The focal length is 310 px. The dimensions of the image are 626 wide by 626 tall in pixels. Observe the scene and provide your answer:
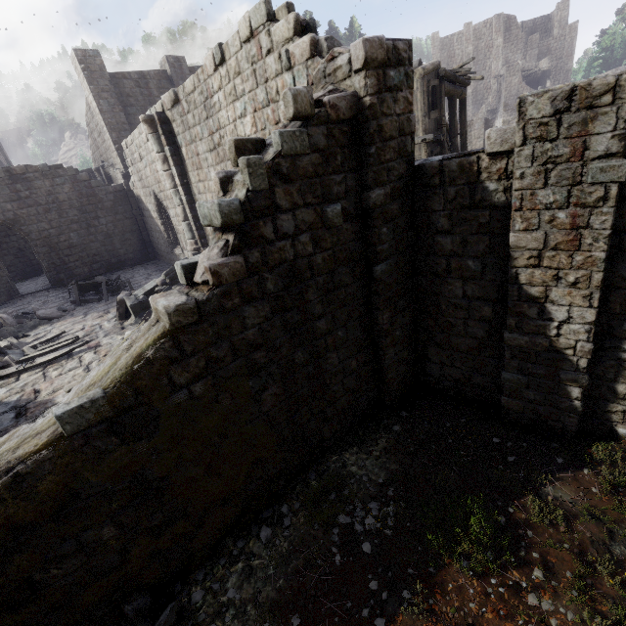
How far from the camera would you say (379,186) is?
5.82 meters

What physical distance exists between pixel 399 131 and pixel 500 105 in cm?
5873

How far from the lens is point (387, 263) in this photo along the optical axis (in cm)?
647

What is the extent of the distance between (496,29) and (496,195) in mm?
67194

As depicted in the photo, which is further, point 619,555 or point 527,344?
point 527,344

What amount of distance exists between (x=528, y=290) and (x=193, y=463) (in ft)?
21.3

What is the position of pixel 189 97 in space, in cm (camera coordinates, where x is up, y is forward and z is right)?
(685, 994, -393)

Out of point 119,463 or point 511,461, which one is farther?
point 511,461

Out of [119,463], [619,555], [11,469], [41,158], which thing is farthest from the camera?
[41,158]

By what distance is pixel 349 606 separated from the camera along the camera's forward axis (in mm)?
4551

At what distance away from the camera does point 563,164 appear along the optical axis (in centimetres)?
468

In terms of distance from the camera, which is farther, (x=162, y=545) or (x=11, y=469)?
(x=162, y=545)

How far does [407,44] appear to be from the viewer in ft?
17.8

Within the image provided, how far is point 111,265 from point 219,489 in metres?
19.9

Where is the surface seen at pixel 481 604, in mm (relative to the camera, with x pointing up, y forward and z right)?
(-4077, 4371, 2356)

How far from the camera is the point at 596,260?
4.96 meters

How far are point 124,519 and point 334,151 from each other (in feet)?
21.4

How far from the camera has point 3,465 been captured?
3564 millimetres

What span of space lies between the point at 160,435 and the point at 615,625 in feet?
21.1

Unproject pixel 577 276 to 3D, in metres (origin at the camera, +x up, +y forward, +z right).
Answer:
(0.61, 5.19, 4.39)

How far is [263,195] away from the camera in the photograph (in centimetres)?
475

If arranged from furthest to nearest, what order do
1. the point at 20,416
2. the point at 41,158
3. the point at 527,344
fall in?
1. the point at 41,158
2. the point at 20,416
3. the point at 527,344

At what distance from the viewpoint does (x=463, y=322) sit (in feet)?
23.3
